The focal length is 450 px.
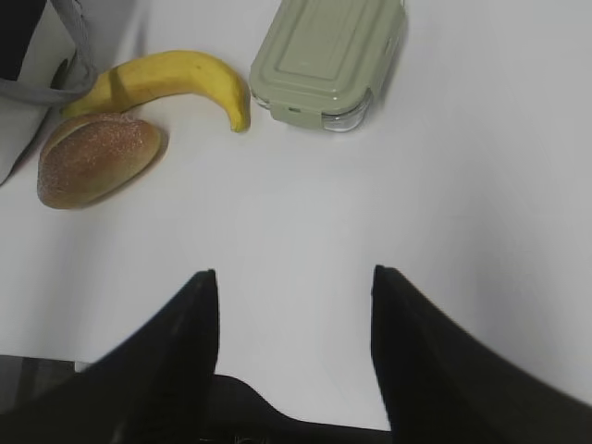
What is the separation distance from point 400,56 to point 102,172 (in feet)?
0.921

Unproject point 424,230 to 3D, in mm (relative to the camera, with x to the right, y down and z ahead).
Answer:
(96, 20, 348)

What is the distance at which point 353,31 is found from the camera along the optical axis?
362 mm

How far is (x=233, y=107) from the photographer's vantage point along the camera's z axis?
0.406 meters

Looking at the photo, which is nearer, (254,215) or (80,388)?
(80,388)

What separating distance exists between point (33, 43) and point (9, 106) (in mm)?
62

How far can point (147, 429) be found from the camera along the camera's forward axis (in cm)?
6.7

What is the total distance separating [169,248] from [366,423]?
0.685ft

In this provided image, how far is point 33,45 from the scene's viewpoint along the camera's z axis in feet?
1.295

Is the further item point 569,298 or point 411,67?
point 411,67

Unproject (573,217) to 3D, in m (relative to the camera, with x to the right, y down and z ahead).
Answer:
(0.197, 0.009, 0.328)

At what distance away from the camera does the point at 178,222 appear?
399 millimetres

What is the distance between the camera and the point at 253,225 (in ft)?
1.252

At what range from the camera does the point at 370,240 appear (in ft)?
1.162

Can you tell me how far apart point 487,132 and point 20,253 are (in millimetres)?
426

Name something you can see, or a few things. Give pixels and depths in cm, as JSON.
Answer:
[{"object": "banana", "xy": [177, 75], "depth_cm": 42.1}]

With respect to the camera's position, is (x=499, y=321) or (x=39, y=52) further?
(x=39, y=52)

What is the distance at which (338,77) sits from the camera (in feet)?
1.141
